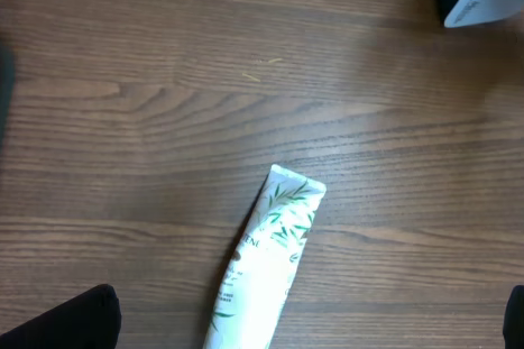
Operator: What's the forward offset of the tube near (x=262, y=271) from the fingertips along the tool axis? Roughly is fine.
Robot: 16 centimeters.
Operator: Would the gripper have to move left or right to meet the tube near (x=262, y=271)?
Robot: Left.
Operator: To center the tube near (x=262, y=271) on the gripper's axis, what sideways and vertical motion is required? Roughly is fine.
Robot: Left: 4 centimeters, then down: 12 centimeters.
